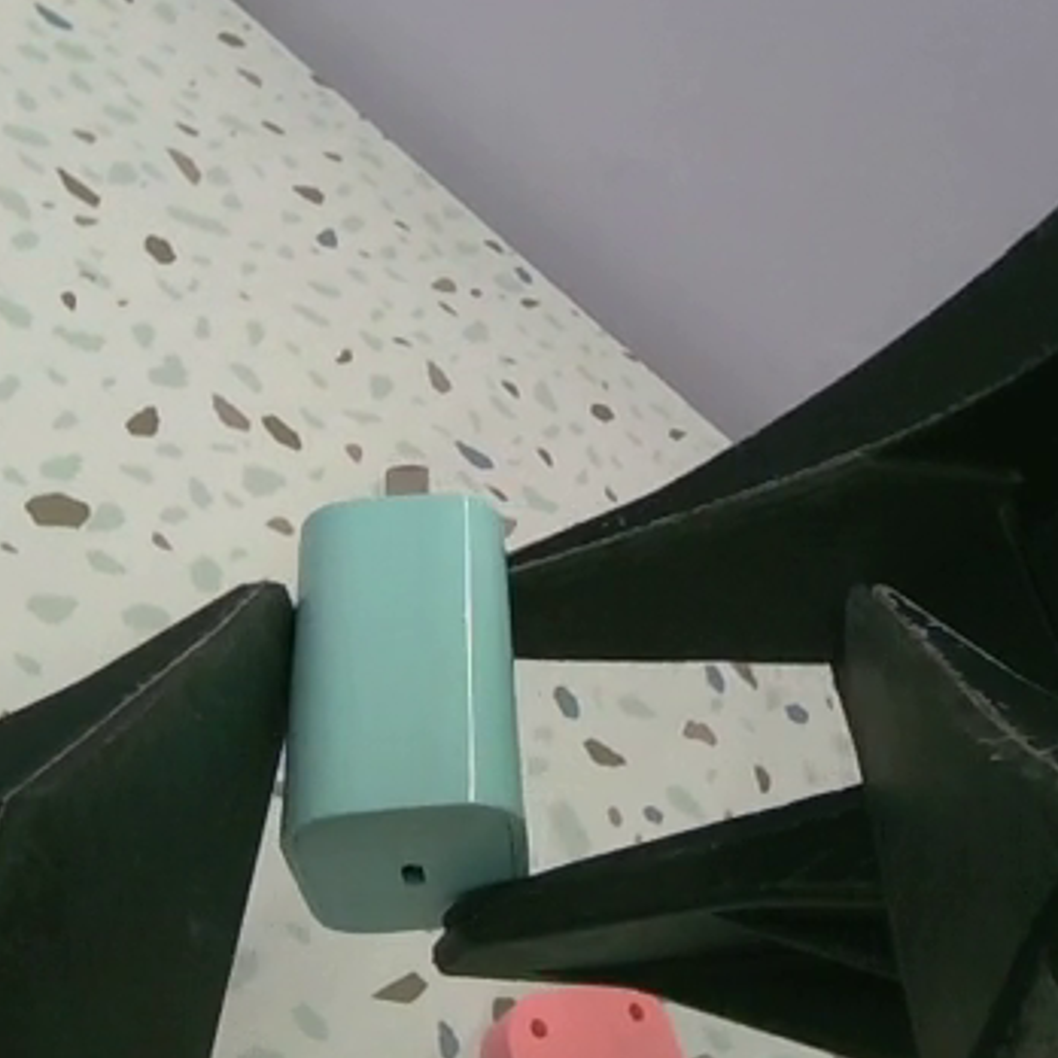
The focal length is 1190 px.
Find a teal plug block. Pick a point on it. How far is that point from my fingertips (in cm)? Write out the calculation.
Where the fingertips would meet: at (567, 610), depth ≈ 14.8 cm
Teal plug block: at (402, 798), depth ≈ 12.7 cm
Forward = object depth - fingertip depth = 12.7 - 14.8 = -2.1 cm
Right of the fingertips ≈ -1.7 cm
Down from the fingertips ≈ 1.7 cm
Distance = √(forward² + right² + down²) = √((-2.1)² + (-1.7)² + 1.7²) = 3.2 cm
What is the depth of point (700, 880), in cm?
14.3
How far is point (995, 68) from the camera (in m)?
0.677
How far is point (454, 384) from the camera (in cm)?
61.2
